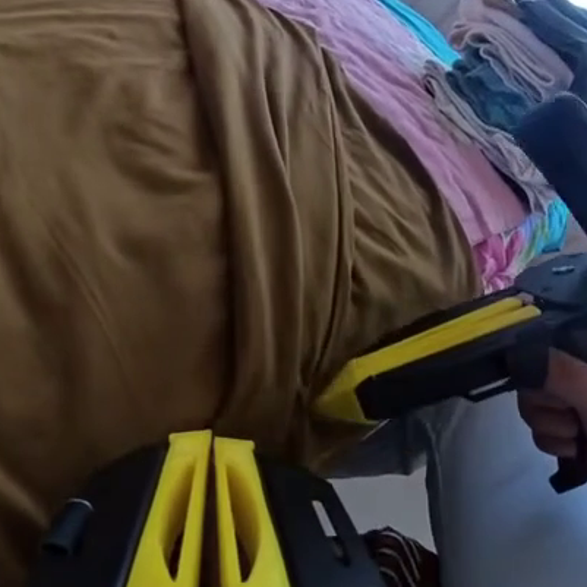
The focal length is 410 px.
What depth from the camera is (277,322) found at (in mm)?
224

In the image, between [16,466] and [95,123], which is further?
[95,123]

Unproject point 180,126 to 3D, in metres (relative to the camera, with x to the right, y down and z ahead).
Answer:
(-0.066, -0.110, 0.255)

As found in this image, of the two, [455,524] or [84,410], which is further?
[455,524]

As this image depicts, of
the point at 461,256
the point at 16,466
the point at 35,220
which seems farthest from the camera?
the point at 461,256

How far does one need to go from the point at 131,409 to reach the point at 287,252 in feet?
0.42

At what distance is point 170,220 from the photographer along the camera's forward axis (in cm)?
21.5

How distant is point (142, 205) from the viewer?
0.21 m

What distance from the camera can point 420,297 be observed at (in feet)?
1.11

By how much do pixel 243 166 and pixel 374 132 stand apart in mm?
191

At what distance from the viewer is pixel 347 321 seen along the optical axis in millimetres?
271

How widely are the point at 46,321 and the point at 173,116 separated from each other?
0.541ft

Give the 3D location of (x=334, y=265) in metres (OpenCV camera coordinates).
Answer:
(0.026, -0.018, 0.265)

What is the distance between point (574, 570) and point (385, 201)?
30.8cm

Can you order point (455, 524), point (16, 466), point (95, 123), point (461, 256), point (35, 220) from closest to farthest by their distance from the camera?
point (16, 466)
point (35, 220)
point (95, 123)
point (455, 524)
point (461, 256)

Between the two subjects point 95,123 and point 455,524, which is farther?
point 455,524

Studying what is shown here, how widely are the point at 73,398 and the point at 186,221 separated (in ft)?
0.37

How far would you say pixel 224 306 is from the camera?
211 mm

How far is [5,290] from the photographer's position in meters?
0.15

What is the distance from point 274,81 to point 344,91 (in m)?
0.10

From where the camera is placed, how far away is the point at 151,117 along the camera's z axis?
245 mm

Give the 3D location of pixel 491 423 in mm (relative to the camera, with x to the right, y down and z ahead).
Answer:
(181, 104, 339)

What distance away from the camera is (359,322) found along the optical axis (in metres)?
0.28
